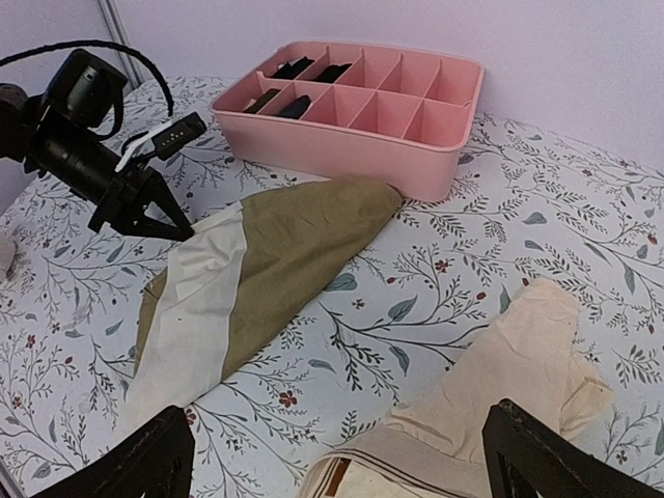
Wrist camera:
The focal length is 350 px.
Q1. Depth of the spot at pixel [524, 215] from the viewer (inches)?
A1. About 14 in.

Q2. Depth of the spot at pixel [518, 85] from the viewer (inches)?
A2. About 17 in.

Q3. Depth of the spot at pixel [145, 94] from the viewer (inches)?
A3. About 26 in.

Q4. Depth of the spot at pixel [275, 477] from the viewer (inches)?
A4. About 9 in.

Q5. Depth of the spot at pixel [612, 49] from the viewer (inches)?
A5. About 12 in.

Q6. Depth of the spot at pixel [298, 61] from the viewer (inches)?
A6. About 20 in.

